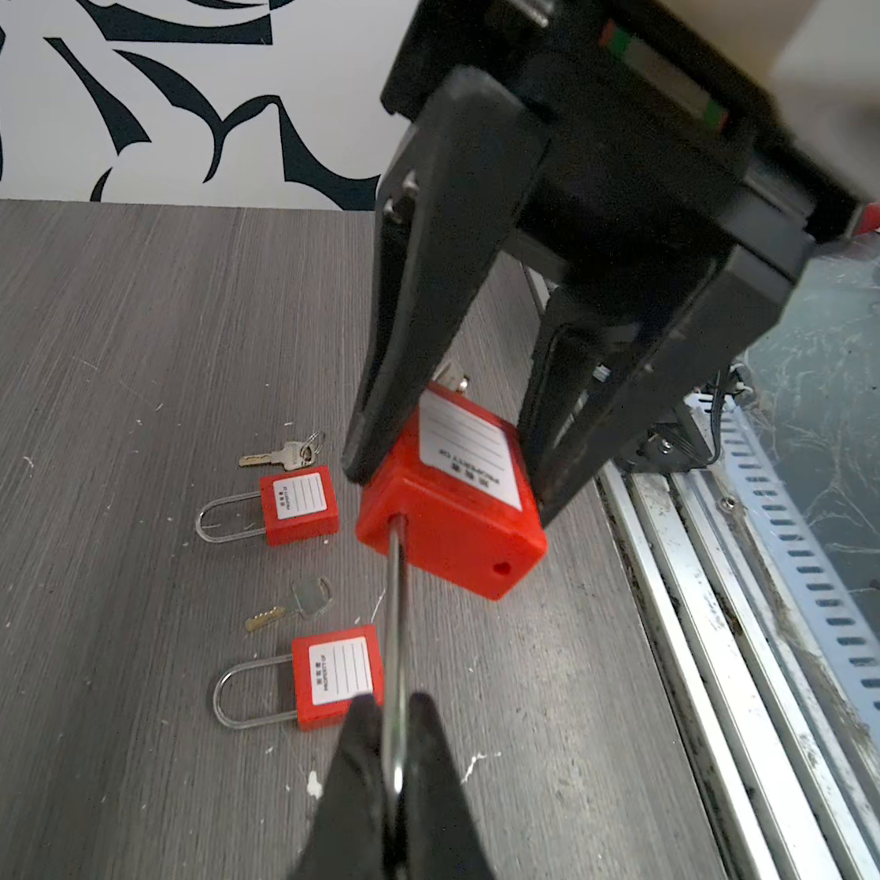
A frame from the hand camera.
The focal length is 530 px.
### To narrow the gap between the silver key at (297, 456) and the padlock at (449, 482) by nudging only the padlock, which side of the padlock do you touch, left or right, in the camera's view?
right

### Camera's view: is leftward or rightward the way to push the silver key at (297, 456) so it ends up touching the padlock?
rightward

